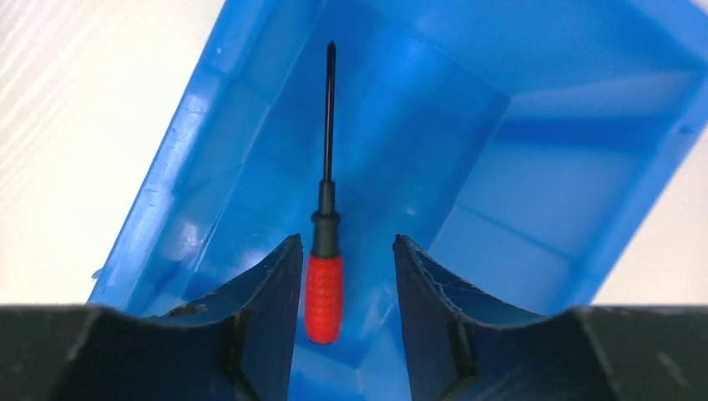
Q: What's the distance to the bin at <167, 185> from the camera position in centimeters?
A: 10.6
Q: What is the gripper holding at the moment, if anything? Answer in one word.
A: Nothing
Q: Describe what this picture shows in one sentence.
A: A screwdriver with a red and black handle lies in a blue plastic bin, with the dark fingers of a gripper in the foreground.
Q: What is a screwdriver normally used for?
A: It is used for tightening or loosening screws.
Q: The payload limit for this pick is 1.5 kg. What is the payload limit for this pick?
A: The payload limit is 1.5 kg.
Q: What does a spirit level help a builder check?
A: It helps check whether a surface is perfectly horizontal or vertical.
